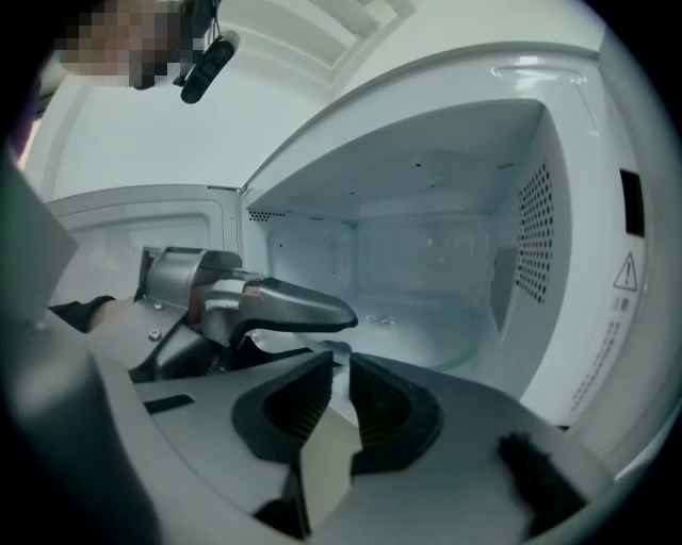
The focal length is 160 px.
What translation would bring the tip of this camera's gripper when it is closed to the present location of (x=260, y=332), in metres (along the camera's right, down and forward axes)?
(-0.124, 0.042, 0.123)

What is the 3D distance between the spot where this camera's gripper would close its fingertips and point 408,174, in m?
0.18

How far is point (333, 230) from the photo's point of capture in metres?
0.33

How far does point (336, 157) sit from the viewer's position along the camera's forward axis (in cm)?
8.7

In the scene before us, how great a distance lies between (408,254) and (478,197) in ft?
0.56

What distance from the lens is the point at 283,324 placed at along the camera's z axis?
98 mm

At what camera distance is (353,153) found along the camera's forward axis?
0.08m

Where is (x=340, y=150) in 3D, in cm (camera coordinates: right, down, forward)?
(-0.2, -7.2, 8.1)

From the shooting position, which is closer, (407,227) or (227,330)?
(227,330)

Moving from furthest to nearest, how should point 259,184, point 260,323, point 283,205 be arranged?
point 283,205
point 259,184
point 260,323

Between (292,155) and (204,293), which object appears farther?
(292,155)

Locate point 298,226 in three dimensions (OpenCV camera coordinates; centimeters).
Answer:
(-7.7, -8.1, 26.7)

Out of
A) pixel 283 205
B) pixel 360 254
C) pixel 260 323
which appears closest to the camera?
pixel 260 323

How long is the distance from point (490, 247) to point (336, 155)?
269 millimetres

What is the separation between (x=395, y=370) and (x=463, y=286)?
254mm

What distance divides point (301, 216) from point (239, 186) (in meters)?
0.11

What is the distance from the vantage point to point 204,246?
171 millimetres

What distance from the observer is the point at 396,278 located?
0.34m

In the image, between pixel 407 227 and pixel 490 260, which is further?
pixel 407 227

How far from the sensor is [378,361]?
0.293ft

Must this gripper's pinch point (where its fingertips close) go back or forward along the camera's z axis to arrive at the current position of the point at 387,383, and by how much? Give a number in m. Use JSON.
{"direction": "back", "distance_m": 0.039}

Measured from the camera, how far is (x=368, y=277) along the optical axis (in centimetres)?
38.6

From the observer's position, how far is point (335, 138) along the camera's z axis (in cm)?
7.8

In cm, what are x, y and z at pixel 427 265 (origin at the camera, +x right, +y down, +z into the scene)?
(16.3, -1.4, 28.9)

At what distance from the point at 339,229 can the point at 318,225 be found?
0.06 meters

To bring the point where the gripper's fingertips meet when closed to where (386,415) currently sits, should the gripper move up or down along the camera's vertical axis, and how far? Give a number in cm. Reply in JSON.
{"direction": "down", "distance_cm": 2.3}

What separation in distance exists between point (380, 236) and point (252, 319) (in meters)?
0.31
